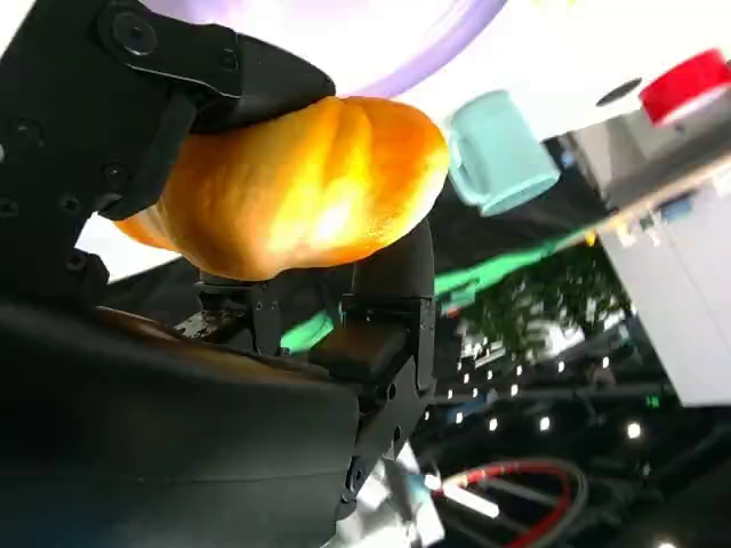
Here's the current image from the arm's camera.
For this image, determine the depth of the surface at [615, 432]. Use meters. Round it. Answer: Roughly 4.07 m
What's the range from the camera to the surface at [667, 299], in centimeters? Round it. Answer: Roughly 219 cm
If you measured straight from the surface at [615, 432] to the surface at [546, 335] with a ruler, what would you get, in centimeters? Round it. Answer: Roughly 129 cm
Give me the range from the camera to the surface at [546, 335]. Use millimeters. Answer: Roughly 3690 mm
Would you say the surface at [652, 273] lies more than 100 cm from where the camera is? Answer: Yes
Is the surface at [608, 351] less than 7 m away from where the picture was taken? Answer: Yes
